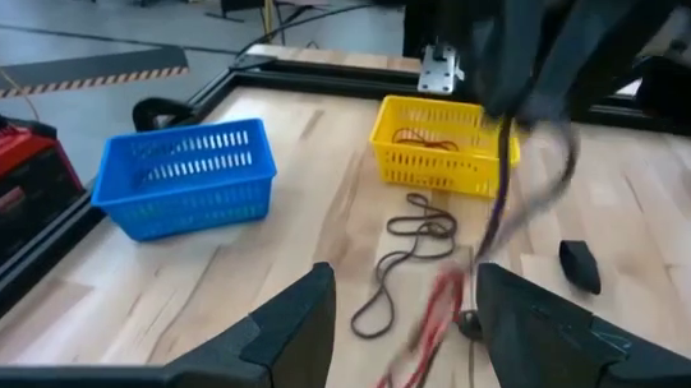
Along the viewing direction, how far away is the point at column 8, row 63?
287.9 cm
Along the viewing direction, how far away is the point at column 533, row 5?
11.8 cm
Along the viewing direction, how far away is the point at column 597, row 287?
32.5 cm
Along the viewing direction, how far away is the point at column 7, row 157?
135.8 cm
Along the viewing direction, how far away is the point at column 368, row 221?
41.1 cm
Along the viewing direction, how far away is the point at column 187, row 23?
354.7 cm
